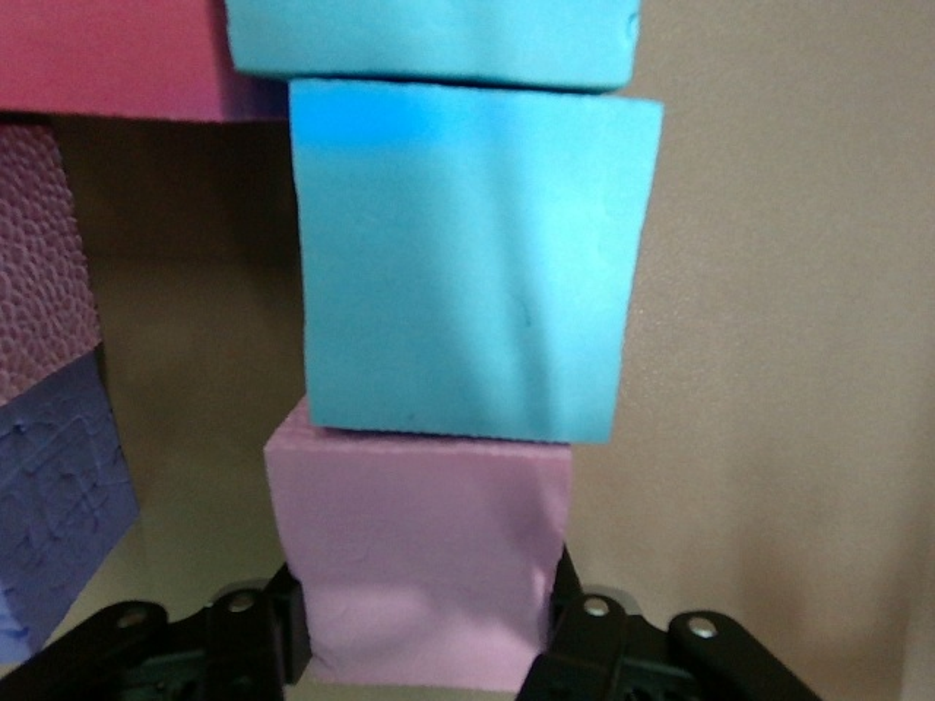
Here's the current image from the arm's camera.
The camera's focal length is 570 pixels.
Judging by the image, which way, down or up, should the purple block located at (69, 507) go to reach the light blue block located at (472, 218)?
Up
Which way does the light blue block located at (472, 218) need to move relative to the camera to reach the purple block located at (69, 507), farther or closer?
Farther
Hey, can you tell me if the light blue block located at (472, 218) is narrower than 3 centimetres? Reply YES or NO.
NO
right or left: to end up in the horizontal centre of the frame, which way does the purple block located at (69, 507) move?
Right
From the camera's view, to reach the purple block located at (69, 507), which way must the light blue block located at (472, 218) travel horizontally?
Left
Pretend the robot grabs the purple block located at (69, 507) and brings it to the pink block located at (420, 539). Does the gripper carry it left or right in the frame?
Right
